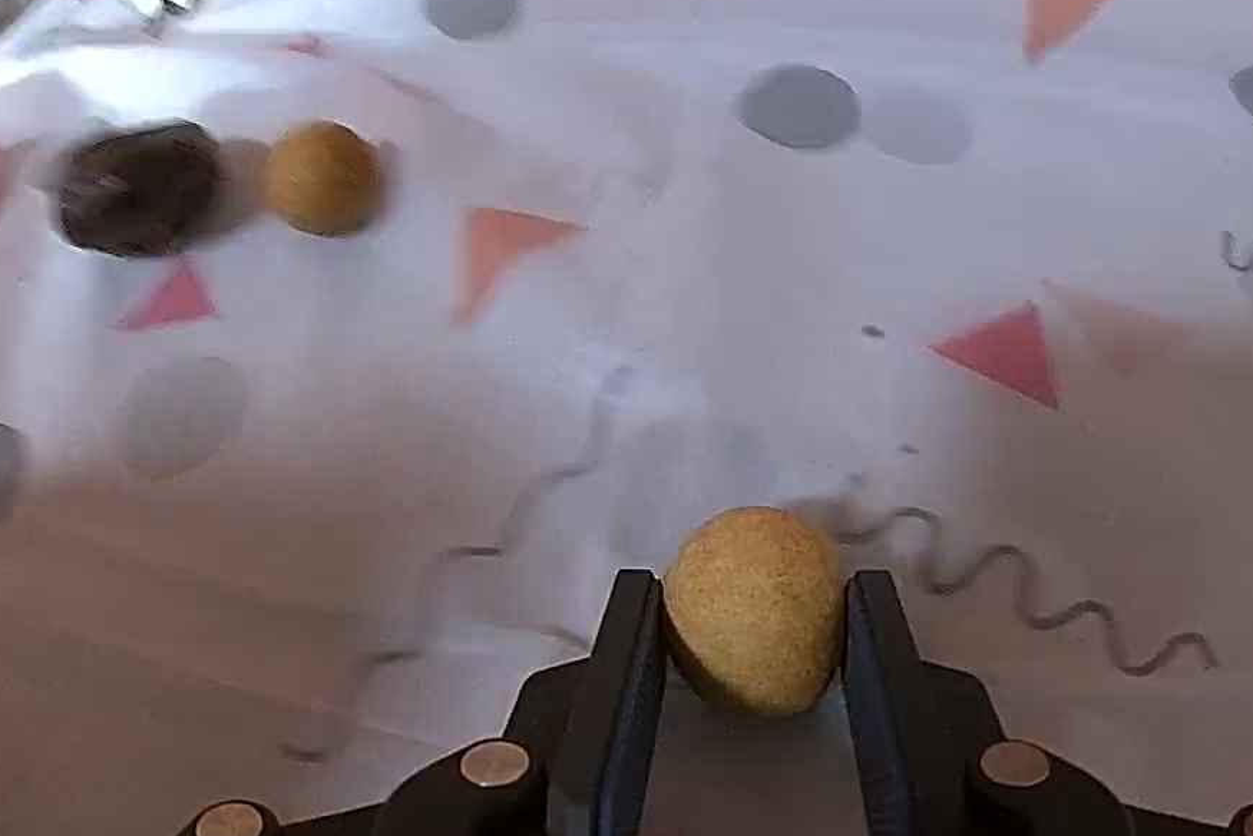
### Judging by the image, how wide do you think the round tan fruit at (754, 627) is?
2 cm

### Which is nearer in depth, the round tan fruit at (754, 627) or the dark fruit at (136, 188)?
The round tan fruit

